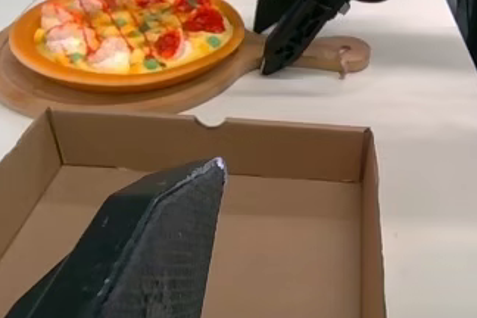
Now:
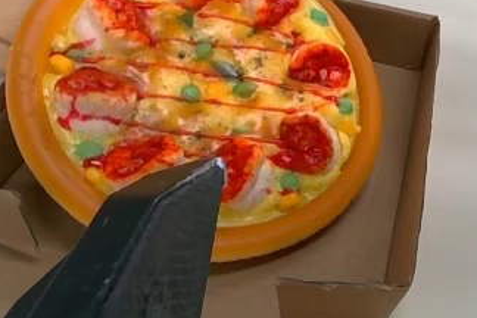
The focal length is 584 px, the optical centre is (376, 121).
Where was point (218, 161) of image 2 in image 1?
on the gripper
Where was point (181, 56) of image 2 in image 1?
hidden
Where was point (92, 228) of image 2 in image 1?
on the gripper
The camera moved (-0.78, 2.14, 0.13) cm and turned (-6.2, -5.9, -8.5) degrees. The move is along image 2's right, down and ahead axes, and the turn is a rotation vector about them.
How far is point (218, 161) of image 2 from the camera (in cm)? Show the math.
Match in image 1: it moves with the camera, so can't triangulate
Depth by eye ≈ 9.9 cm
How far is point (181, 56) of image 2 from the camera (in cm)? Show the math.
Match in image 1: hidden, so can't triangulate
Depth by eye ≈ 27.1 cm
